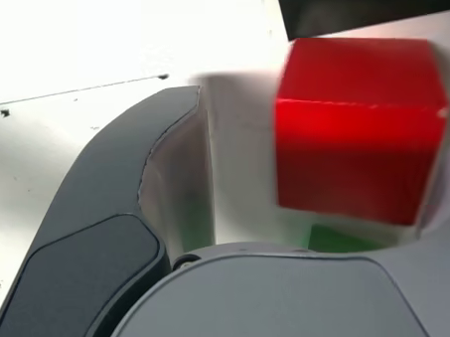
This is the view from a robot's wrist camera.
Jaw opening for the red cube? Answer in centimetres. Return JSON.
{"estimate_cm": 4.0}
